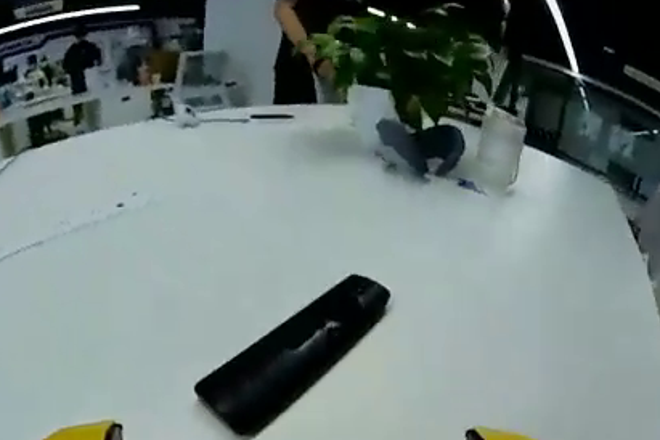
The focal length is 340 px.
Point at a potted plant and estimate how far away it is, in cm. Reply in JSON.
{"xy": [407, 65], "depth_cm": 49.2}
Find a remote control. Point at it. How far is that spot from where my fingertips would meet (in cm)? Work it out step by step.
Where the fingertips would meet: at (292, 392), depth: about 12.4 cm
Remote control: at (294, 354), depth: about 18.9 cm
Ahead = object depth - fingertip depth = 18.9 - 12.4 = 6.5 cm
Right of the fingertips: about 0.0 cm
Down from the fingertips: about 0.2 cm
Total distance = sqrt(ahead^2 + right^2 + down^2) = sqrt(6.5^2 + 0.0^2 + 0.2^2) = 6.5 cm
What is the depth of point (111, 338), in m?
0.199
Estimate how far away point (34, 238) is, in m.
0.294
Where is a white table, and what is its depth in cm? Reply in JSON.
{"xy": [249, 217], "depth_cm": 35.5}
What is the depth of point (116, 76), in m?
2.387
